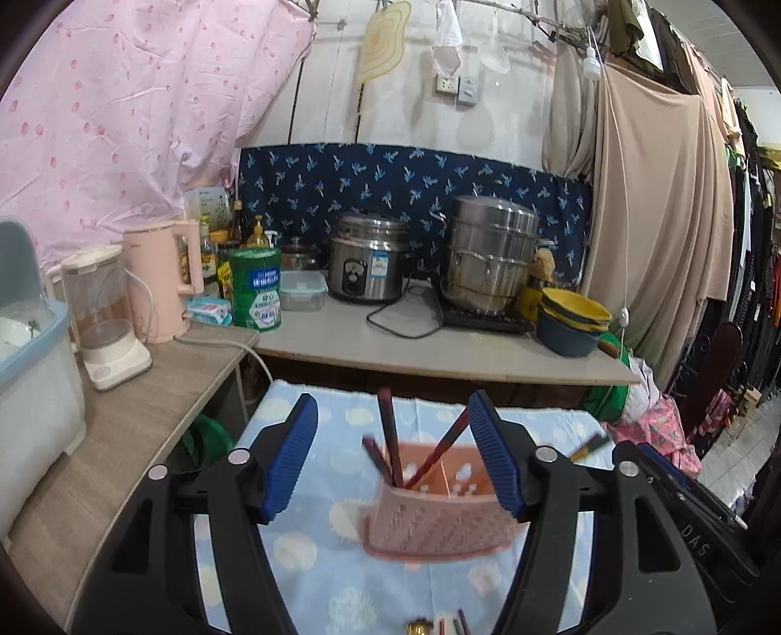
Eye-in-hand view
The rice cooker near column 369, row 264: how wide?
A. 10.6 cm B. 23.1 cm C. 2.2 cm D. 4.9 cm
B

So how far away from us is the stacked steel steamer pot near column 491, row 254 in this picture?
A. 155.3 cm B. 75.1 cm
B

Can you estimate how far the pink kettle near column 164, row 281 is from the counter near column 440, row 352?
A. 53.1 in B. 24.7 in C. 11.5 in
B

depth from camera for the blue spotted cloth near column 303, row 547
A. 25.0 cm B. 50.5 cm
A

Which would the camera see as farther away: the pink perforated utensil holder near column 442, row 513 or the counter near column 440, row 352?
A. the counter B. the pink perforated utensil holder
A

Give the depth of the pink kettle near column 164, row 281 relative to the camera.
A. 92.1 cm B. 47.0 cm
B

